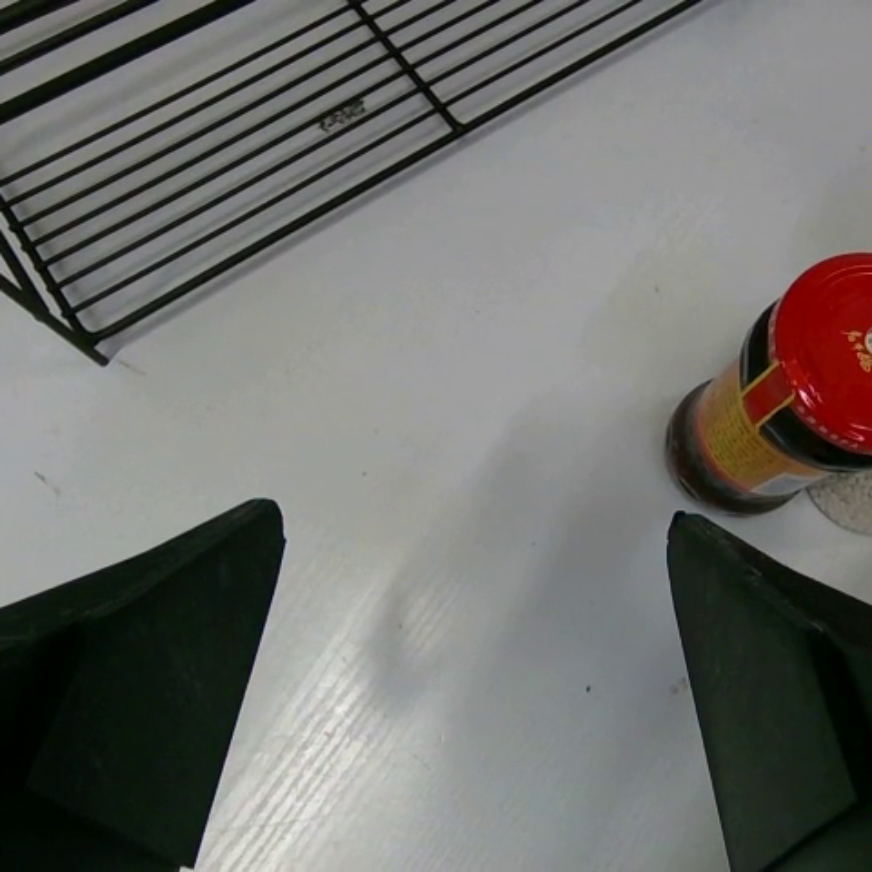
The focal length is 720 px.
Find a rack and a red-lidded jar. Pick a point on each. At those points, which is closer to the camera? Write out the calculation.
Rack: pixel (126, 177), depth ≈ 36.7 cm
Red-lidded jar: pixel (856, 373), depth ≈ 21.4 cm
Depths: 21.4 < 36.7
Closer to the camera: red-lidded jar
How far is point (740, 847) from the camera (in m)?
0.105
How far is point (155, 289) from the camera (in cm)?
35.1
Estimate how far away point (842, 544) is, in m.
0.335
